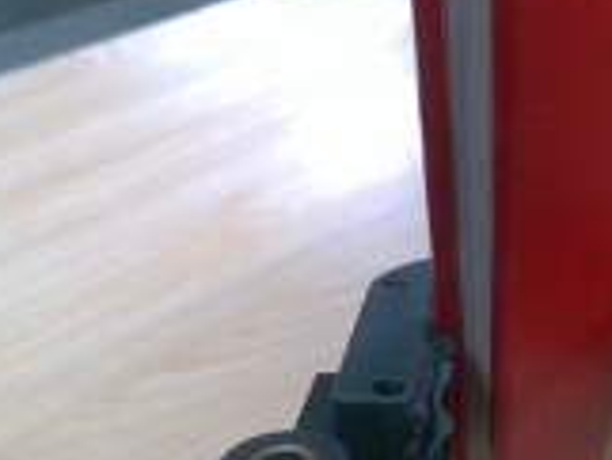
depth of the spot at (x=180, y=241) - 38.8 centimeters
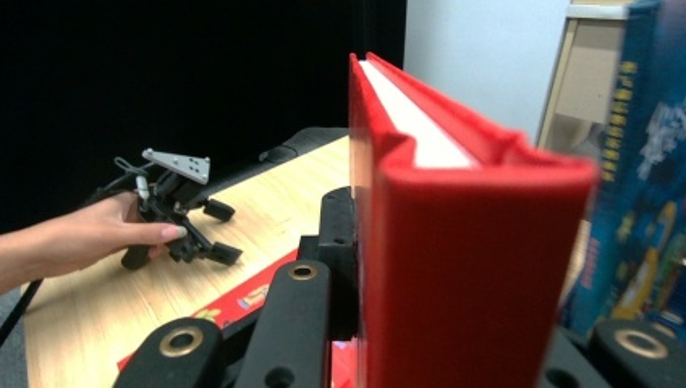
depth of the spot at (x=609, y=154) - 14.0 centimeters
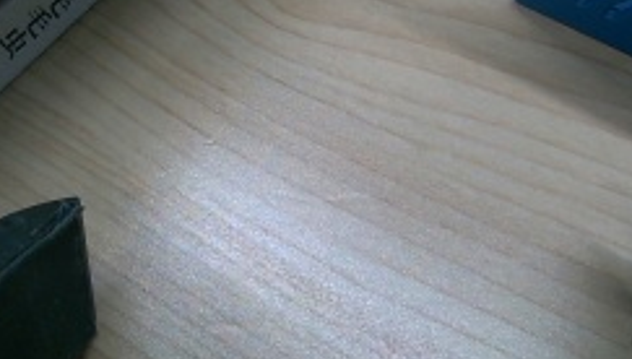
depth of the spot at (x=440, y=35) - 12.5 centimeters
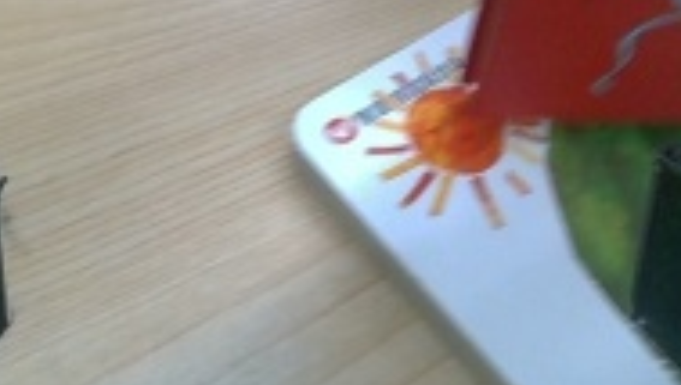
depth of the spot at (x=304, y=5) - 20.5 centimeters
